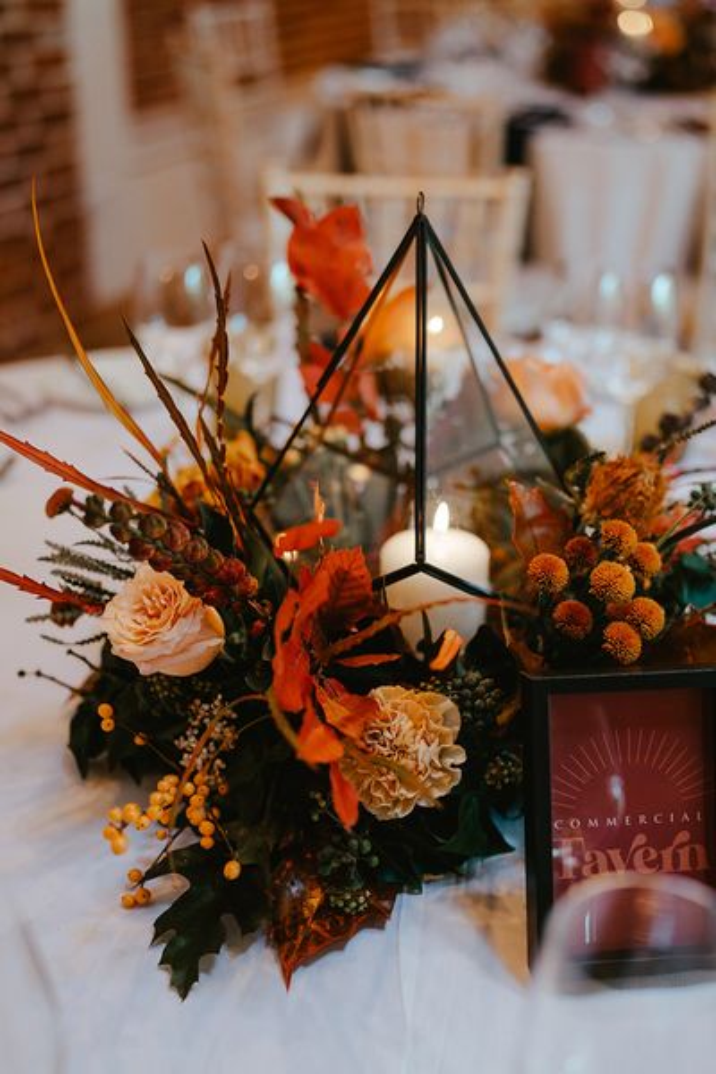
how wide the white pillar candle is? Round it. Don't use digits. seven centimetres
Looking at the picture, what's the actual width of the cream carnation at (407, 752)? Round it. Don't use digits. eight centimetres
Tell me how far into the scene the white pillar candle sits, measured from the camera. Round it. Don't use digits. one hundred thirteen centimetres
